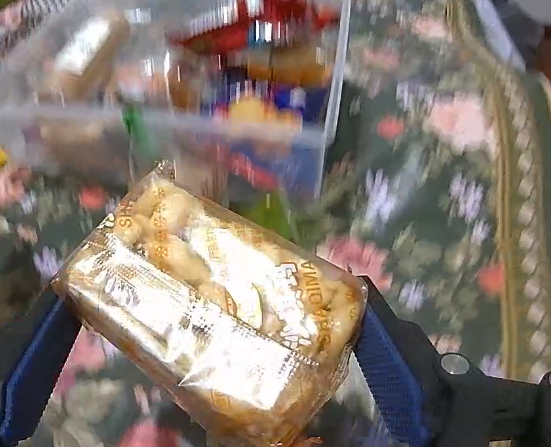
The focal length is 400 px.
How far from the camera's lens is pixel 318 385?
0.089 m

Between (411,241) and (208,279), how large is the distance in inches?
6.61

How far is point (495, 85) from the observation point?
0.287 meters

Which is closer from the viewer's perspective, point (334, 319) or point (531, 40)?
point (334, 319)

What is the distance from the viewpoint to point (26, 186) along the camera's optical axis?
27.0 cm

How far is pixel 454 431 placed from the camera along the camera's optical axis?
0.062 metres

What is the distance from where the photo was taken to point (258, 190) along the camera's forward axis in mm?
234

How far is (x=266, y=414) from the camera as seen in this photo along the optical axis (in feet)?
0.274

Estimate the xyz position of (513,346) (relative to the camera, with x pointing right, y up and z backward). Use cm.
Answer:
(13.1, -6.8, -18.5)

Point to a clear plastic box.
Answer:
(326, 99)

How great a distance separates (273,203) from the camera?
20.3 centimetres

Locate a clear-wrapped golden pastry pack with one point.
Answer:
[221,283]

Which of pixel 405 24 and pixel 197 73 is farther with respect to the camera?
pixel 405 24

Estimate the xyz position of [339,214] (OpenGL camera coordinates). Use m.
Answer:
(0.040, 0.005, -0.251)

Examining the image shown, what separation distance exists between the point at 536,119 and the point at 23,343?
338 mm

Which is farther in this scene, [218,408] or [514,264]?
[514,264]

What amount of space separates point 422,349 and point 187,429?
12.8 cm

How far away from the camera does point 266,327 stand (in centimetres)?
9.3

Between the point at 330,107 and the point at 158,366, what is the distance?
152 millimetres
